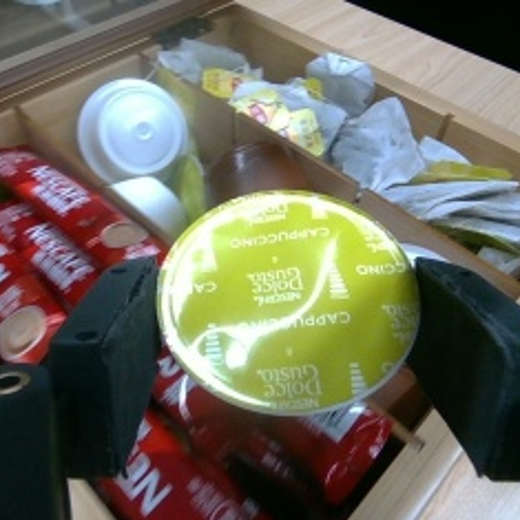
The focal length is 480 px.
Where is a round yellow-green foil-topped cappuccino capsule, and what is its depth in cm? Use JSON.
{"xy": [288, 299], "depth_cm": 8.7}
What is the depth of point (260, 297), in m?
0.09
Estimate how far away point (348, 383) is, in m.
0.08
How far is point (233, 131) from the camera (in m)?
0.22
